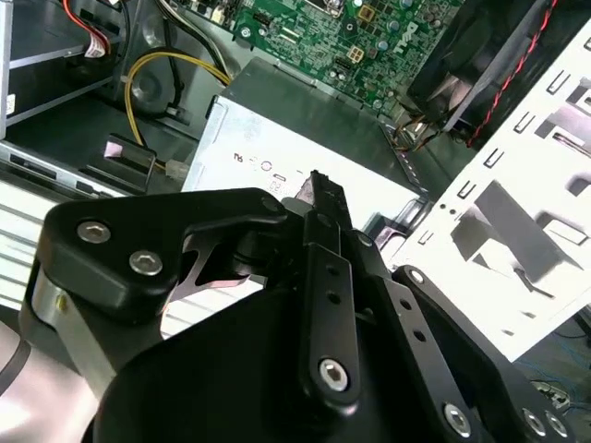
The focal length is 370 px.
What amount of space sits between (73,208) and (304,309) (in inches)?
2.13

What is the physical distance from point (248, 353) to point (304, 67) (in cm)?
29.7

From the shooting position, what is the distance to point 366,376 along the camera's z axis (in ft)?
0.248

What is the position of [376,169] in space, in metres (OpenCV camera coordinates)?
(0.050, -0.031, 0.224)

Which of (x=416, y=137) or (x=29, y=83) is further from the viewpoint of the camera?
(x=416, y=137)

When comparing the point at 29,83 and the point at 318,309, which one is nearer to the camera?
the point at 318,309

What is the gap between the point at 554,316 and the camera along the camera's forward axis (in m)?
0.487

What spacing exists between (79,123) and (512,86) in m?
0.301

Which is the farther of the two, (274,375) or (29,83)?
(29,83)

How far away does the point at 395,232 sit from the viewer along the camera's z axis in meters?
0.227

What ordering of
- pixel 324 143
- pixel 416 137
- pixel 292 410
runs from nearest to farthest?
pixel 292 410 → pixel 324 143 → pixel 416 137

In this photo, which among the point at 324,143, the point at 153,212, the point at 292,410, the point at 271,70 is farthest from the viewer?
the point at 271,70

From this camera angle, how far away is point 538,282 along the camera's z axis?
0.273 m

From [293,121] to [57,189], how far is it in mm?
149

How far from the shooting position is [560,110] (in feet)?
1.105

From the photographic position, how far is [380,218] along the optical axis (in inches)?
9.18

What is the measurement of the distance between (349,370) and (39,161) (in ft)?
0.741

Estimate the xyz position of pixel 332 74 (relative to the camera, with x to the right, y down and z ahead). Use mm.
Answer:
(33, -125, 313)

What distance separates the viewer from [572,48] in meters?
0.165

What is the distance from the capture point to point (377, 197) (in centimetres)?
22.6

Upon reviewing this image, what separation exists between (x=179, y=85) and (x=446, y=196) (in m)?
0.262

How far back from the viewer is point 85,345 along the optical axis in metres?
0.070

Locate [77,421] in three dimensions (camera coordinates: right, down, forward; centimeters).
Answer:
(-23.3, 21.6, 38.7)
